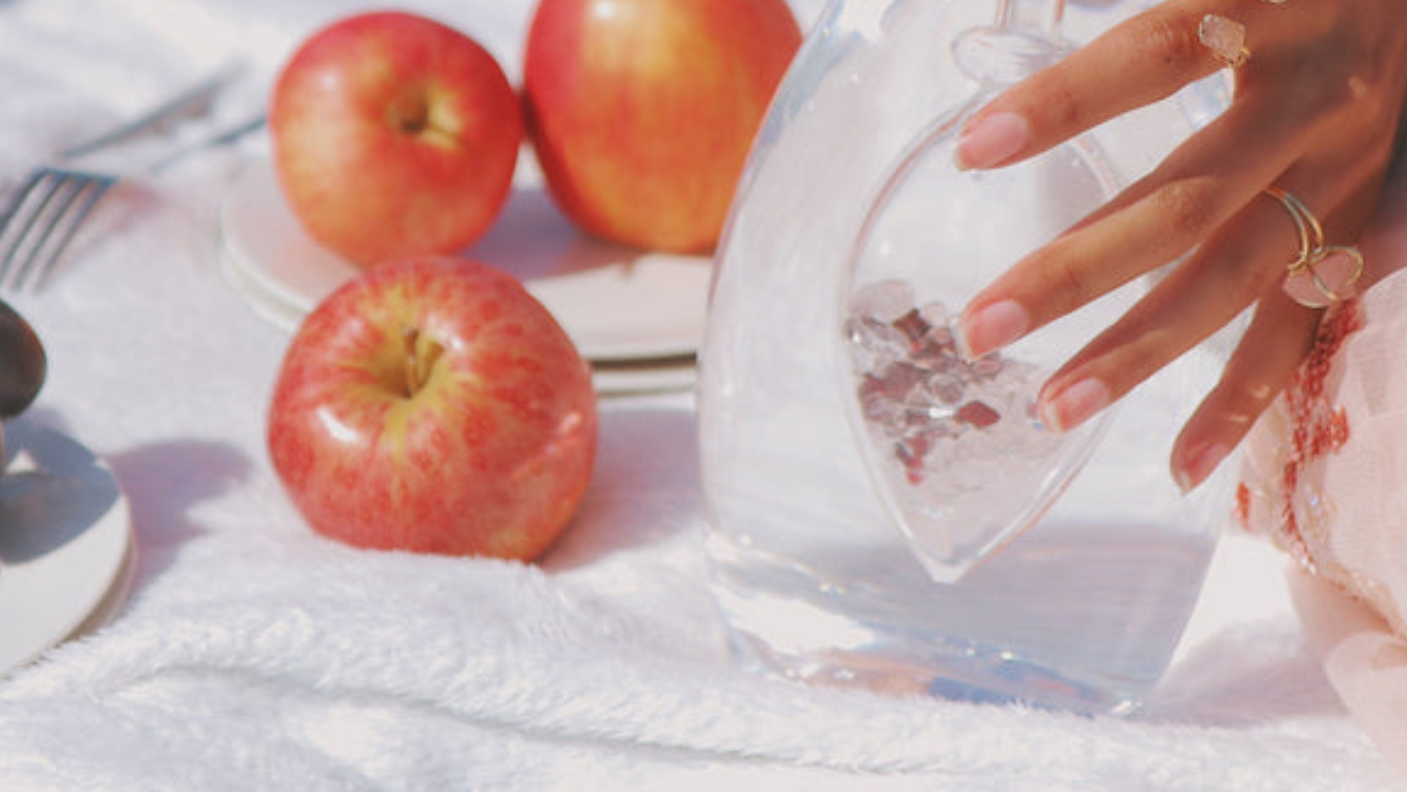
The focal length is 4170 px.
camera to the silver fork seen at [86, 189] distance pls

105 centimetres

What depth does the camera see the red apple seen at [653, 84] at?

100 centimetres

Camera distance of the white ceramic plate seen at [519, 243]?

103 centimetres

What is the depth value of the spot at [631, 23]?

100 centimetres

Tell me how far into the scene the spot at [465, 201] sits, measured from the camera.

100 centimetres

